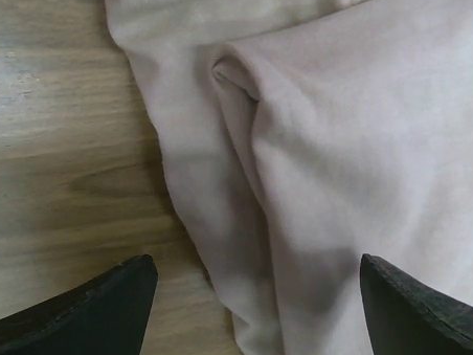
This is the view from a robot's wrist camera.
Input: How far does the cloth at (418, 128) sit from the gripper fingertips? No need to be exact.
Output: Approximately 8 cm.
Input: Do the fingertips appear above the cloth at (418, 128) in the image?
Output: No.
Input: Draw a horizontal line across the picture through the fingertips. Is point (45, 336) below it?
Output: Yes.
